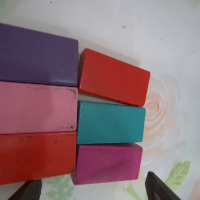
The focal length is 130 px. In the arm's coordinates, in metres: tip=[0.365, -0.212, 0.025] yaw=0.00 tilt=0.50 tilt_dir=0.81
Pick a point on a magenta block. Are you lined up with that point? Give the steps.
Magenta block: pixel (107, 164)
Spot straight below the gripper: (93, 177)
Gap right in the image ≈ 0.012 m
Gap up in the image ≈ 0.007 m
Image right, in the arm's axes = (cos(yaw), sin(yaw)) = (cos(0.00), sin(0.00)) = (1.000, 0.000)
Image up, in the arm's axes = (-sin(yaw), cos(yaw)) = (0.000, 1.000)
Move = gap right × image right + gap up × image up = 0.012 × (1.000, 0.000) + 0.007 × (0.000, 1.000) = (0.012, 0.007) m
Target = tip + move = (0.365, -0.212) + (0.012, 0.007) = (0.377, -0.205) m
Distance to move = √(0.012² + 0.007²) = 0.014 m
Lined up (within 0.02 m)? 0.014 < 0.02, so yes
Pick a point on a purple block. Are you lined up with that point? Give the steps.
Purple block: pixel (20, 52)
Spot straight below the gripper: (93, 177)
Gap right in the image ≈ -0.044 m
Gap up in the image ≈ 0.082 m
Image right, in the arm's axes = (cos(yaw), sin(yaw)) = (cos(0.00), sin(0.00)) = (1.000, 0.000)
Image up, in the arm's axes = (-sin(yaw), cos(yaw)) = (0.000, 1.000)
Move = gap right × image right + gap up × image up = -0.044 × (1.000, 0.000) + 0.082 × (0.000, 1.000) = (-0.044, 0.082) m
Target = tip + move = (0.365, -0.212) + (-0.044, 0.082) = (0.321, -0.130) m
Distance to move = √((-0.044)² + 0.082²) = 0.093 m
Lined up (within 0.02 m)? 0.093 ≥ 0.02, so no
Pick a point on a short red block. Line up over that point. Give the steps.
Short red block: pixel (113, 77)
Spot straight below the gripper: (93, 177)
Gap right in the image ≈ 0.018 m
Gap up in the image ≈ 0.072 m
Image right, in the arm's axes = (cos(yaw), sin(yaw)) = (cos(0.00), sin(0.00)) = (1.000, 0.000)
Image up, in the arm's axes = (-sin(yaw), cos(yaw)) = (0.000, 1.000)
Move = gap right × image right + gap up × image up = 0.018 × (1.000, 0.000) + 0.072 × (0.000, 1.000) = (0.018, 0.072) m
Target = tip + move = (0.365, -0.212) + (0.018, 0.072) = (0.383, -0.140) m
Distance to move = √(0.018² + 0.072²) = 0.074 m
Lined up already (within 0.02 m)? 0.074 ≥ 0.02, so no
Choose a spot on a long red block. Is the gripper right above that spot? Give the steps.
Long red block: pixel (20, 157)
Spot straight below the gripper: (93, 177)
Gap right in the image ≈ -0.047 m
Gap up in the image ≈ 0.025 m
Image right, in the arm's axes = (cos(yaw), sin(yaw)) = (cos(0.00), sin(0.00)) = (1.000, 0.000)
Image up, in the arm's axes = (-sin(yaw), cos(yaw)) = (0.000, 1.000)
Move = gap right × image right + gap up × image up = -0.047 × (1.000, 0.000) + 0.025 × (0.000, 1.000) = (-0.047, 0.025) m
Target = tip + move = (0.365, -0.212) + (-0.047, 0.025) = (0.318, -0.187) m
Distance to move = √((-0.047)² + 0.025²) = 0.053 m
Lined up (within 0.02 m)? 0.053 ≥ 0.02, so no
